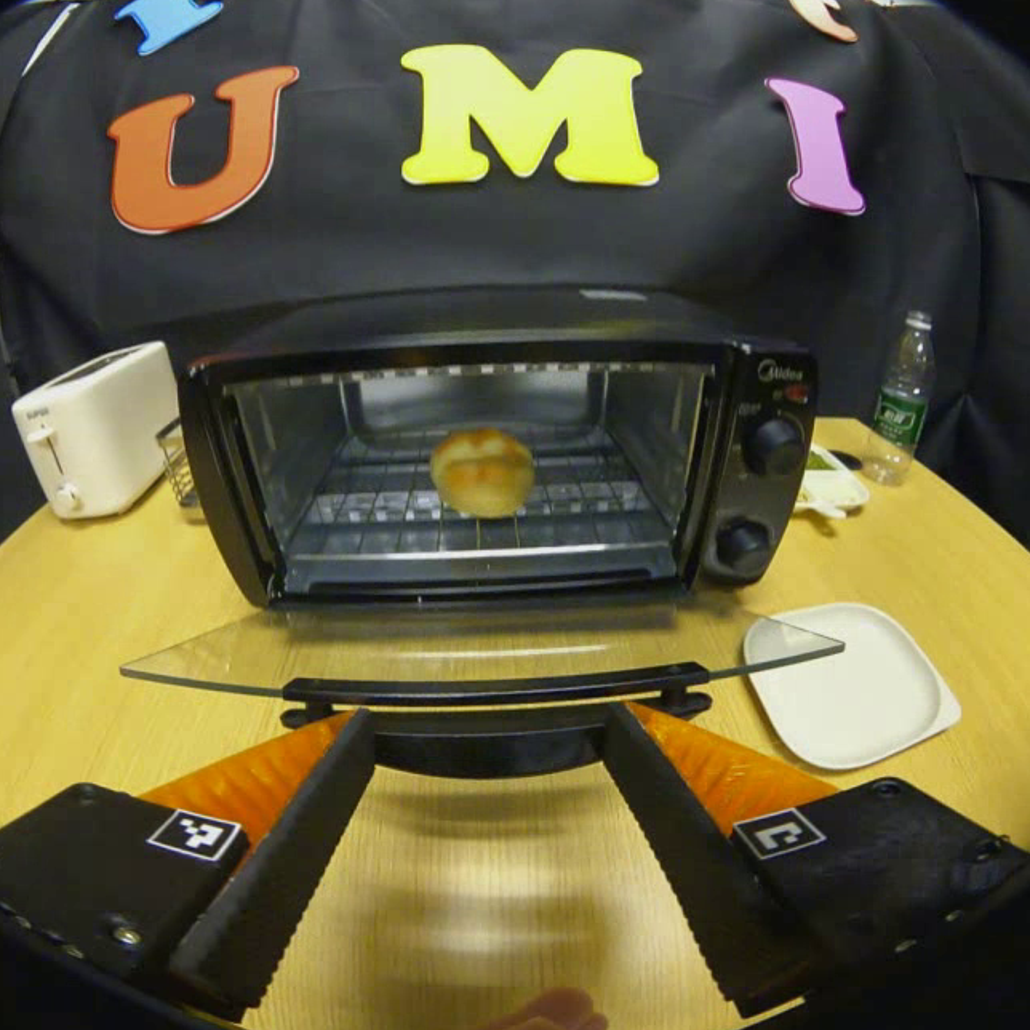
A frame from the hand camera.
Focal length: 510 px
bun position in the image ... (482, 472)
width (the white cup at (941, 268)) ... not in this picture
